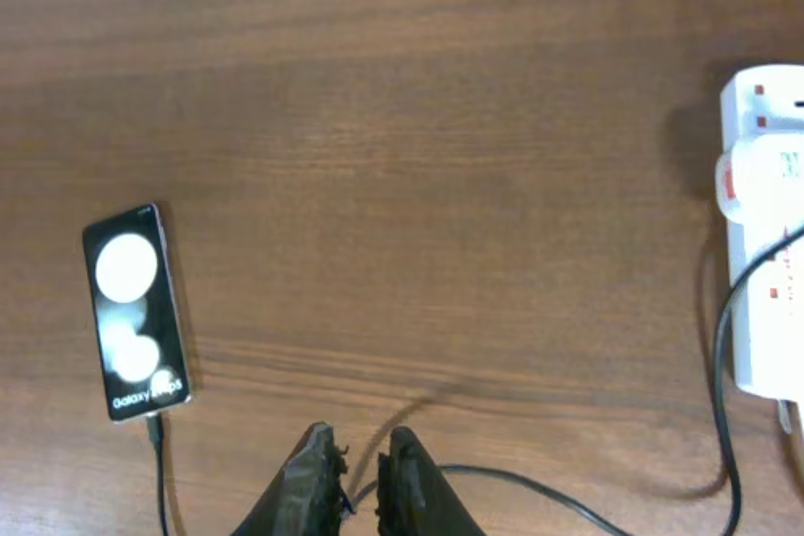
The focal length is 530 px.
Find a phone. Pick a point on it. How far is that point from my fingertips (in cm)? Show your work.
Where the fingertips would meet: at (363, 450), depth ≈ 9.5 cm
Phone: at (122, 240), depth ≈ 43.2 cm
Ahead = object depth − fingertip depth = 43.2 − 9.5 = 33.7 cm
Right of the fingertips ≈ -19.9 cm
Down from the fingertips ≈ -4.9 cm
Straight-line distance = √(ahead² + right² + down²) = √(33.7² + (-19.9)² + (-4.9)²) = 39.4 cm
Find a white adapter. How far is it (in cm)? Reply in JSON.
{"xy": [801, 310], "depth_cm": 30.1}
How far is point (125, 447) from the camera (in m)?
0.399
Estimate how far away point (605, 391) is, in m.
0.338
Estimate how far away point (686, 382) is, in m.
0.329
